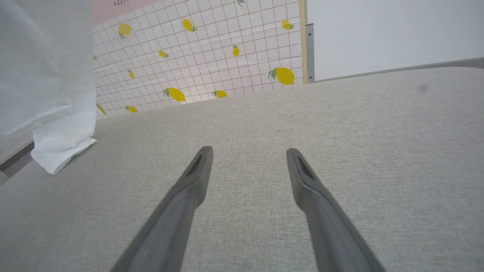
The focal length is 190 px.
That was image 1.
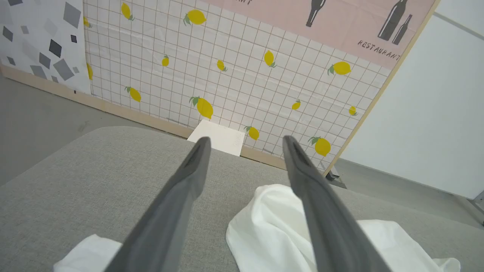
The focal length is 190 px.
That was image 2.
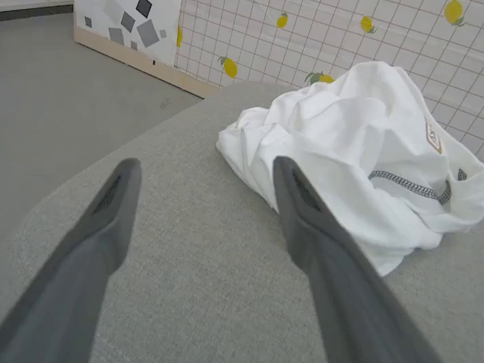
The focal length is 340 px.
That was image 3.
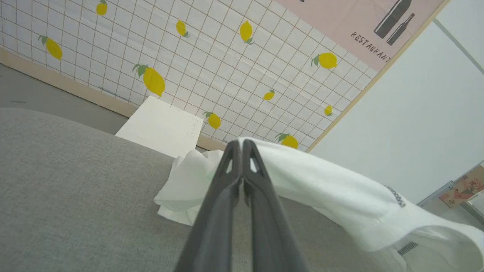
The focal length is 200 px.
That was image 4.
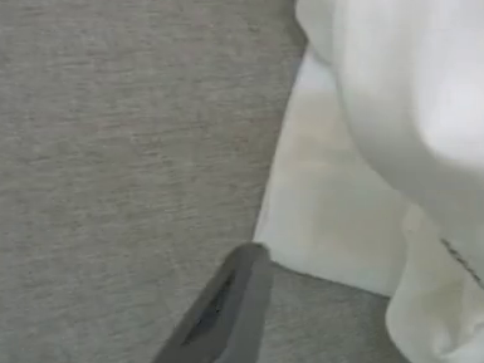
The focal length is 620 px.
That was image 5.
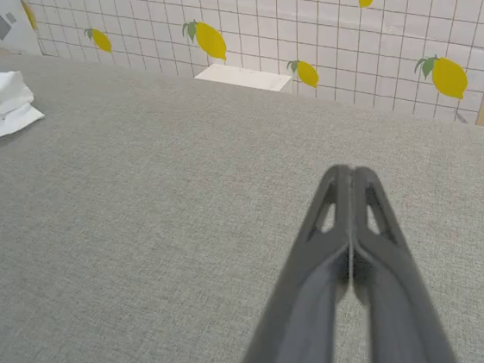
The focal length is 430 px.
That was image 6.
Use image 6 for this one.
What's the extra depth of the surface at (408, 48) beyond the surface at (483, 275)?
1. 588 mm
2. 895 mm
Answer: 1.
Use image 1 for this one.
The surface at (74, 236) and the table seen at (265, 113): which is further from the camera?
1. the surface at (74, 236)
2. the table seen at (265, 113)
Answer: 2.
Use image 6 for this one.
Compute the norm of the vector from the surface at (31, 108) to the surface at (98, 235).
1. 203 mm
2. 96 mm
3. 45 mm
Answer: 1.
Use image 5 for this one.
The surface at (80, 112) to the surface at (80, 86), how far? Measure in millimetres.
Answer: 7 mm
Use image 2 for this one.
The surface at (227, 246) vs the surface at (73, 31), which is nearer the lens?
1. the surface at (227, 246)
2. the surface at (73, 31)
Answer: 1.
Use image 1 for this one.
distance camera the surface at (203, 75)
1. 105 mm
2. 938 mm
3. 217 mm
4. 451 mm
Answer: 2.
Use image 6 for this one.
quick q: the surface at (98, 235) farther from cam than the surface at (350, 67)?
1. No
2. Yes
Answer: 1.
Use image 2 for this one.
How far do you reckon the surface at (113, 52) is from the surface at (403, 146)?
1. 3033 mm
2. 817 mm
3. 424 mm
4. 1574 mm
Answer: 4.
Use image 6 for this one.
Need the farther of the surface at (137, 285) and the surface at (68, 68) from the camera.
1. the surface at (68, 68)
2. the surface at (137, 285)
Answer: 1.
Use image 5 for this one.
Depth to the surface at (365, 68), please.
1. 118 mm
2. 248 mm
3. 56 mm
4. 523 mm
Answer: 1.
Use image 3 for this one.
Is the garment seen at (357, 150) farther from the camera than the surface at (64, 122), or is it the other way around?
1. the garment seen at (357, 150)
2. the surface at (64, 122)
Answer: 2.
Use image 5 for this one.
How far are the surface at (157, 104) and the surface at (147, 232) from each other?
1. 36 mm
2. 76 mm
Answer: 1.
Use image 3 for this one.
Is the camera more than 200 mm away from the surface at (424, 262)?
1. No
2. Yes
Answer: 2.
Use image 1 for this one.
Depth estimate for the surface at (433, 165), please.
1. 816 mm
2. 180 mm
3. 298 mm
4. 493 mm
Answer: 2.
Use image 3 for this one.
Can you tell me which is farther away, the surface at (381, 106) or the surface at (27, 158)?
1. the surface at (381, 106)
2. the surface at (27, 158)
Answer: 2.
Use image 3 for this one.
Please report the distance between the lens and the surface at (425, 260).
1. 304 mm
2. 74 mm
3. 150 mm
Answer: 1.
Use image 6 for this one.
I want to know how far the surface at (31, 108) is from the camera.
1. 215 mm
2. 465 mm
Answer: 2.
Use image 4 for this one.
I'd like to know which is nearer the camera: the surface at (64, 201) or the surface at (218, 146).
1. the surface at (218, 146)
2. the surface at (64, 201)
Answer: 2.
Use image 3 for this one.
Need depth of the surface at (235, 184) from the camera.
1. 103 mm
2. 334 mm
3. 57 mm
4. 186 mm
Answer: 2.
